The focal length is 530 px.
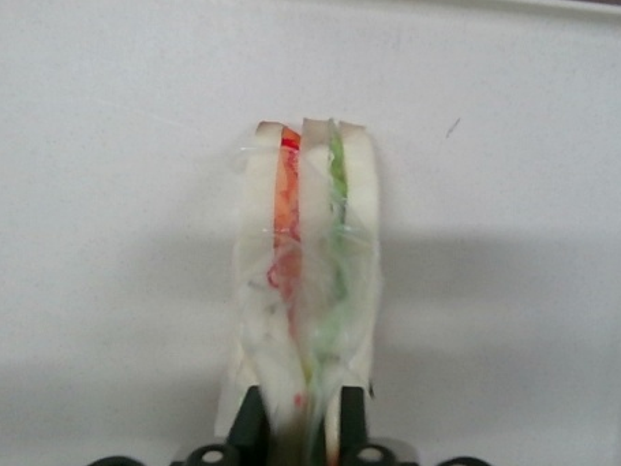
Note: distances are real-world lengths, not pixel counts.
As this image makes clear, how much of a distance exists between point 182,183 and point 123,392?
9.7 cm

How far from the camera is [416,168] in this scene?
9.19 inches

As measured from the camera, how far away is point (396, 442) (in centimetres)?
25.0

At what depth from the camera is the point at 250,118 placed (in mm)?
227

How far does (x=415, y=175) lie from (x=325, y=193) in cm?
7.4

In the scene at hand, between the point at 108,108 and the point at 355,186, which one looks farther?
the point at 108,108

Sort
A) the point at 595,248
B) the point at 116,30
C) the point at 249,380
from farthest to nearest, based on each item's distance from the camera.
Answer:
1. the point at 595,248
2. the point at 116,30
3. the point at 249,380

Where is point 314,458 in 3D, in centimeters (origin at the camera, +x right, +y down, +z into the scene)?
(0.1, 6.1, 14.3)

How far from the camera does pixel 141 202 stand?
23.0 centimetres

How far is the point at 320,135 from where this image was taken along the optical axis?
7.49 inches

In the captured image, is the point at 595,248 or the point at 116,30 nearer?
the point at 116,30

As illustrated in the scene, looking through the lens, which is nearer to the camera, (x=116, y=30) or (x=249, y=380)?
(x=249, y=380)

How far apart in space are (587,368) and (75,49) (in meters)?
0.272

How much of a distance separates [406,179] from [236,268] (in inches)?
3.77

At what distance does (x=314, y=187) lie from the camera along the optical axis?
0.176 meters

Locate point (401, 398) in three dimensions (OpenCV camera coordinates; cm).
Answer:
(4.4, 7.9, 24.7)

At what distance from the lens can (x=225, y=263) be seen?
0.770 ft

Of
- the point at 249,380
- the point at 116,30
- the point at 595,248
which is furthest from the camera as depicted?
the point at 595,248

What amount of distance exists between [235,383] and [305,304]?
0.134ft

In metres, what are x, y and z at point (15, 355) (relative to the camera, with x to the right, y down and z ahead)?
(-0.127, 0.053, 0.236)

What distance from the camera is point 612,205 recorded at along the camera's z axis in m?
0.239

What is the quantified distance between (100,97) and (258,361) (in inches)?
5.34

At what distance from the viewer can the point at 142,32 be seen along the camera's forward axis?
22.1 cm
